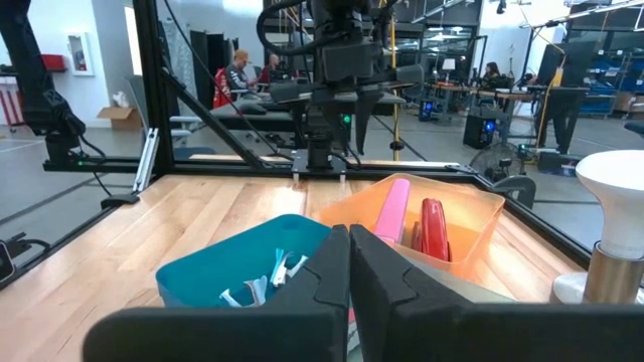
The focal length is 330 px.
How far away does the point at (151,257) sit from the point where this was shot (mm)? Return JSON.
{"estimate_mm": 437}
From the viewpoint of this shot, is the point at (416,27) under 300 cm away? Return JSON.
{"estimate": false}
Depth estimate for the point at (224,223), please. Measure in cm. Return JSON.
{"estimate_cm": 54.2}
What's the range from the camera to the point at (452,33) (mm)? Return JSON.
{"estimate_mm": 4374}
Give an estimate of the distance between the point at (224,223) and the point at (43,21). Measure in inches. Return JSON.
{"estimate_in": 175.6}
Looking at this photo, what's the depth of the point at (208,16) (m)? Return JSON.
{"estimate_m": 3.955}
